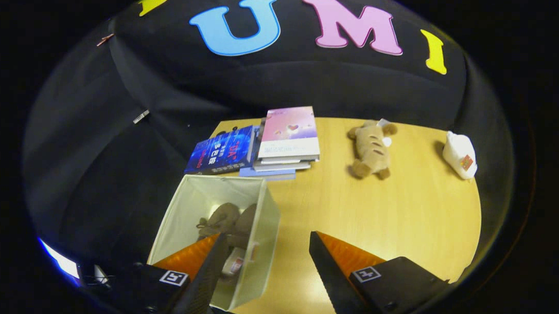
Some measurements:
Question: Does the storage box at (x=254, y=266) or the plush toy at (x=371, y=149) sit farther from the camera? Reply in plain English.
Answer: Of the storage box at (x=254, y=266) and the plush toy at (x=371, y=149), the camera is farther from the plush toy.

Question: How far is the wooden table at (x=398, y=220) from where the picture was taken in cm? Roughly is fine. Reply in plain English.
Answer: The wooden table at (x=398, y=220) sits 32 cm from the camera.

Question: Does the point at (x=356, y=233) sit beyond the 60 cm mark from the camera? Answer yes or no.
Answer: No.

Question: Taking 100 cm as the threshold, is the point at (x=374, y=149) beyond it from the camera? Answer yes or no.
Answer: No.

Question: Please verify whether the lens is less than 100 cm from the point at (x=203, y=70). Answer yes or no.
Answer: Yes.

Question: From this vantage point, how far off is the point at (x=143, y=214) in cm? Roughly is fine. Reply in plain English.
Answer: By my estimate, the point at (x=143, y=214) is 64 cm from the camera.

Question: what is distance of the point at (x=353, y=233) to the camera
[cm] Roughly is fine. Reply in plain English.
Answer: The point at (x=353, y=233) has a depth from the camera of 34 cm.

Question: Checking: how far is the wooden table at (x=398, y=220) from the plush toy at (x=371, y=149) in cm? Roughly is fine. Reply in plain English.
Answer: The vector from the wooden table at (x=398, y=220) to the plush toy at (x=371, y=149) has a length of 24 cm.

